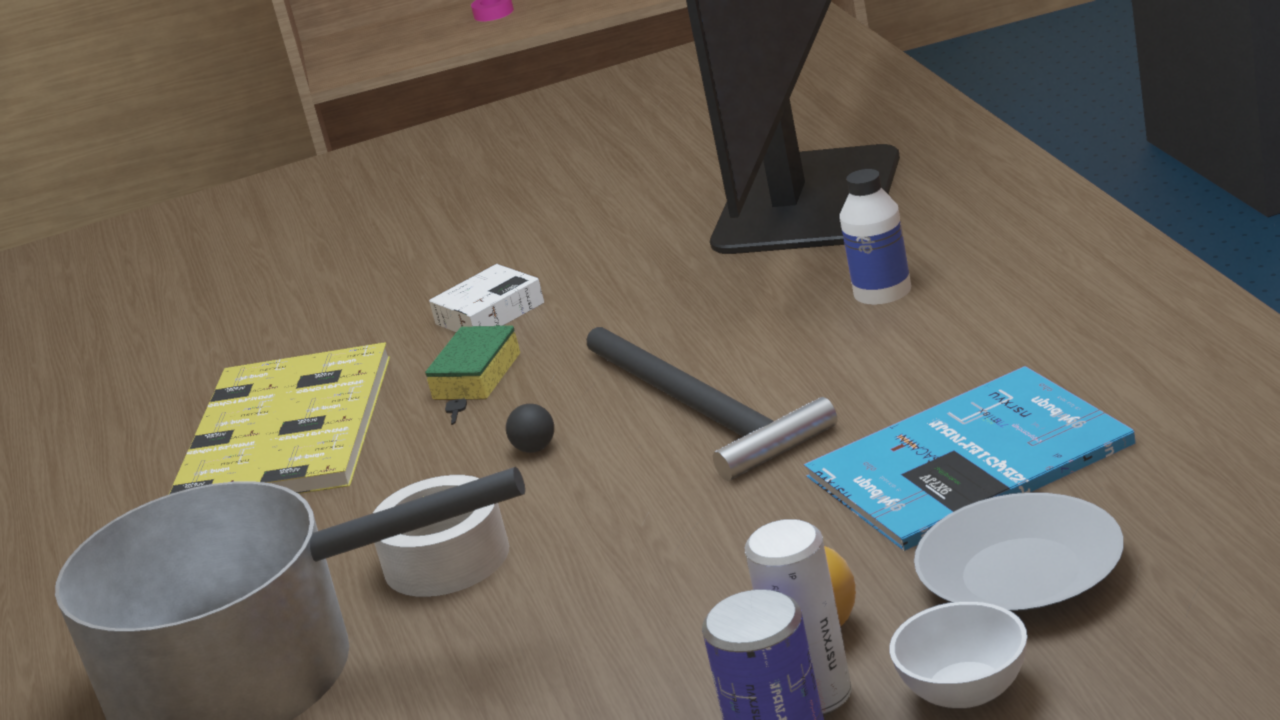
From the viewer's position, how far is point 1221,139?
3.503 metres

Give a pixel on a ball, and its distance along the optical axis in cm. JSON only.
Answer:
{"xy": [530, 428], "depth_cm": 195.8}

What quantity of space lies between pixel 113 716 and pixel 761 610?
53.5cm

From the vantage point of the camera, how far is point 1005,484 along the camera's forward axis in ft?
5.780

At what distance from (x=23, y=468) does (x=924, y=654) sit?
3.203ft

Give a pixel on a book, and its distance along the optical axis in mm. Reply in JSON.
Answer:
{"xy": [288, 422], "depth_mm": 2093}

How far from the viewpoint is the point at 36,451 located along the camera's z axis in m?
2.184

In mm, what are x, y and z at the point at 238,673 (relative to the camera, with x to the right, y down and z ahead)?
(-293, 229, 1660)

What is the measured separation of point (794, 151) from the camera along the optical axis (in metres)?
2.313

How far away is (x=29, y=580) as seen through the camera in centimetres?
196.5

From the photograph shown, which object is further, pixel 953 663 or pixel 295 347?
pixel 295 347

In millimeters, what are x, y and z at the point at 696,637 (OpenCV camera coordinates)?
(42, 206, 1686)

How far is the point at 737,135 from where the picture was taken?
2.053 meters

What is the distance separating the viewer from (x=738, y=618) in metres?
1.479

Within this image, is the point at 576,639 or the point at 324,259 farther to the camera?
the point at 324,259

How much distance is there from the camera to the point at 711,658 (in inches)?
58.17

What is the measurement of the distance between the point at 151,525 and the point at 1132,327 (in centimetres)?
84.4

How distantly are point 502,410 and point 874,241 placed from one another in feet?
1.219

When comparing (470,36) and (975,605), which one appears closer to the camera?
(975,605)
